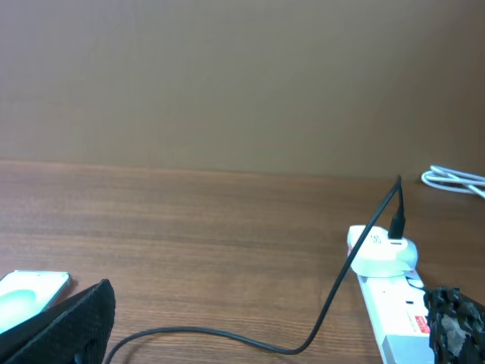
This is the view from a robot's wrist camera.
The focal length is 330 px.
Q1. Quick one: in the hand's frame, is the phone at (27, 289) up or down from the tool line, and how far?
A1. Shift 6.4 inches down.

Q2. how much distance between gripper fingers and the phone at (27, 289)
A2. Estimated at 13.5 inches.

